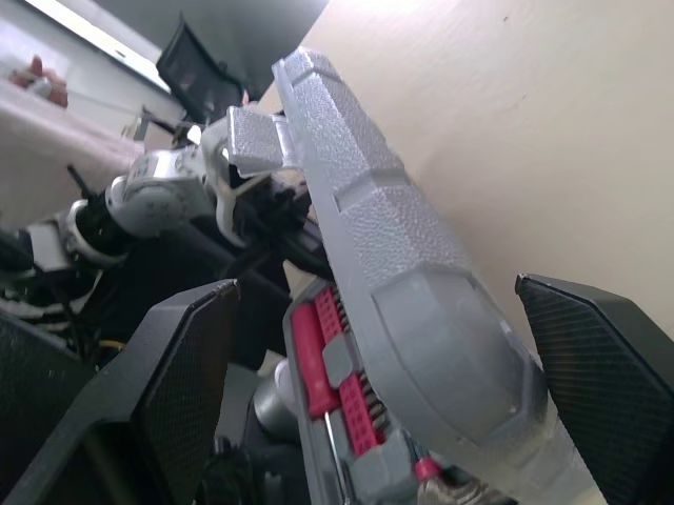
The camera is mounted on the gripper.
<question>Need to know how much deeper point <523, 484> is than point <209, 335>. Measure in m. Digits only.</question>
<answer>0.024</answer>
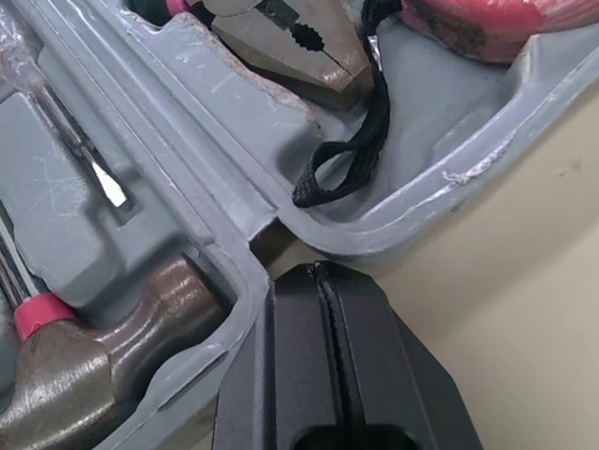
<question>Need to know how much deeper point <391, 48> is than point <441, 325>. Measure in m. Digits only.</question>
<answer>0.020</answer>
